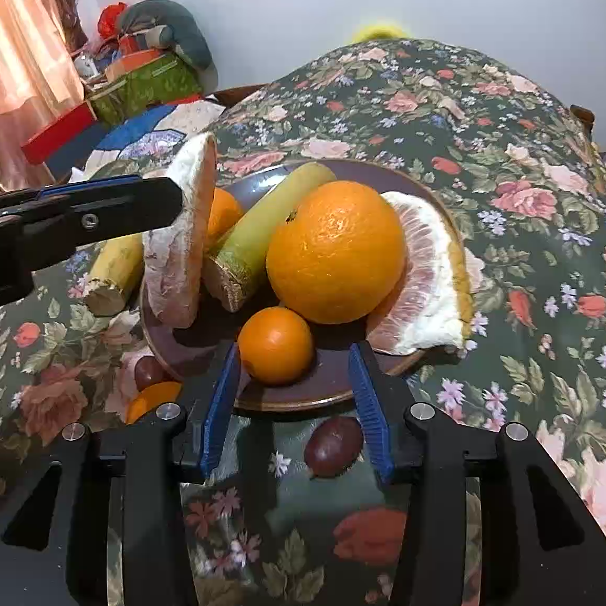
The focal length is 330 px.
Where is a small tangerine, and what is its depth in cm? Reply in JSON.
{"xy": [275, 345], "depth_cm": 12.8}
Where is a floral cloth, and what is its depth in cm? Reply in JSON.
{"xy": [537, 217], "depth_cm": 19.4}
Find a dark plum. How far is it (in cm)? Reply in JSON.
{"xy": [334, 446], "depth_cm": 11.0}
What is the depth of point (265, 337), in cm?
13.0
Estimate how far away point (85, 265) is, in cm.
23.5
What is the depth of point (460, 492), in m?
0.05
